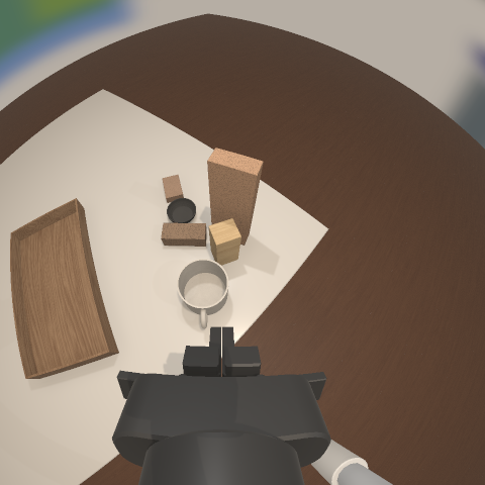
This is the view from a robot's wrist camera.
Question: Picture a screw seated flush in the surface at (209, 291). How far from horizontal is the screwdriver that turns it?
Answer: 90°

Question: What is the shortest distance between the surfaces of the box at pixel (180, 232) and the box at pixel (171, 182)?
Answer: 0.08 metres

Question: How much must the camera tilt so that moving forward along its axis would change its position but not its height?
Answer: 63°

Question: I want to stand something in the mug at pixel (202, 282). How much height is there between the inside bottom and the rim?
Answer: 0.07 metres

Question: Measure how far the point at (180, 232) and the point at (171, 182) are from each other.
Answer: 0.16 metres

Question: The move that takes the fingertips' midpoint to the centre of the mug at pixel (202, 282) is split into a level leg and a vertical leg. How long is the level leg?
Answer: 0.13 metres

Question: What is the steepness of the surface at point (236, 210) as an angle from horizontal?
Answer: 90°

